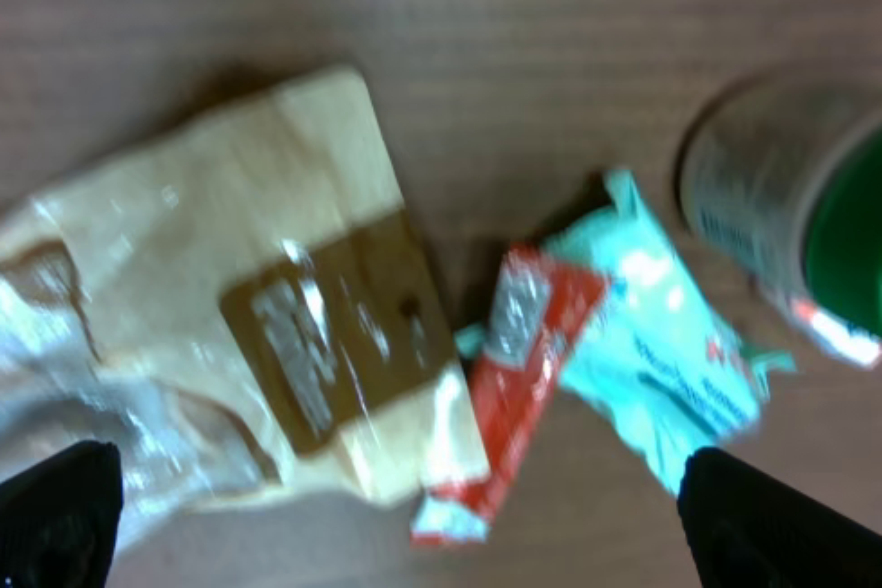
If the robot visits the barcode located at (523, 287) first and then the pale green packet located at (664, 368), which way does it travel between them, right or left?
Answer: right
The arm nudges the barcode directly toward the pale green packet located at (664, 368). In which image direction does the barcode move, right or left?
Answer: right
Once the photo is flipped left to right, which side of the frame holds the crinkled plastic bag located at (186, 316), left or right?
Answer: right
Which way should the camera pan to bring the crinkled plastic bag located at (186, 316) to the centre of the view, left or right?
Answer: left
